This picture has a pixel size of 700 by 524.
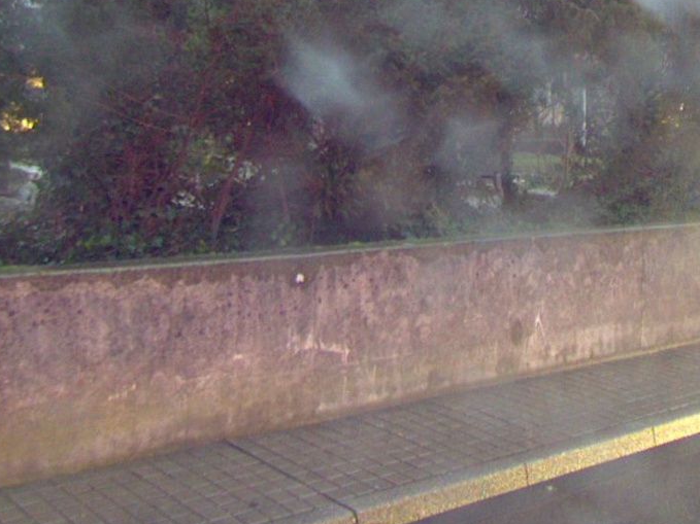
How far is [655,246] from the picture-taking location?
22.4 feet

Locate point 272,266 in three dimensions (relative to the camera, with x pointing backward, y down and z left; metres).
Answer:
(-7.16, 0.02, 0.53)

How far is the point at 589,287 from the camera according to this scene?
6.45m

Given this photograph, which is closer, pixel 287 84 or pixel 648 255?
pixel 287 84

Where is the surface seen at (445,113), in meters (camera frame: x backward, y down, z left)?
(-7.24, -1.02, -0.69)

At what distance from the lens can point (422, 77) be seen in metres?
6.84

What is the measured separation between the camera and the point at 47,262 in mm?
7248

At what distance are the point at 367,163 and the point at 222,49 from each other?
4.04ft

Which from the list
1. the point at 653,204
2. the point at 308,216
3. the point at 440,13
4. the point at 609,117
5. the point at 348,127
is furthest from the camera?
the point at 609,117

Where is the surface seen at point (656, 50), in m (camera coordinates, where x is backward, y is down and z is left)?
(-9.61, -1.95, -2.95)

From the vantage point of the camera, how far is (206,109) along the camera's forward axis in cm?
660

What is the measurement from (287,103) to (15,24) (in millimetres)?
1745

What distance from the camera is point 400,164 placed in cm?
714

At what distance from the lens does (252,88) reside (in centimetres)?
660

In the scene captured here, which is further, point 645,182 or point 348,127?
point 645,182

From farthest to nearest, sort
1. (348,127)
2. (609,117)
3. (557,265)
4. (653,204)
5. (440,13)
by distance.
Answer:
1. (609,117)
2. (653,204)
3. (440,13)
4. (348,127)
5. (557,265)

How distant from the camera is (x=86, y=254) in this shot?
642 centimetres

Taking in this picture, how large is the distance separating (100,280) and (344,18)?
2966 mm

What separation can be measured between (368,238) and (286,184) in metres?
0.70

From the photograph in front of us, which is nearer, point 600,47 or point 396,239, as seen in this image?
point 396,239

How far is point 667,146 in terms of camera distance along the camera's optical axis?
29.8 ft

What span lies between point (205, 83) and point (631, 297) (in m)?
3.18

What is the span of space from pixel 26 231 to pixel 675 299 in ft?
15.4
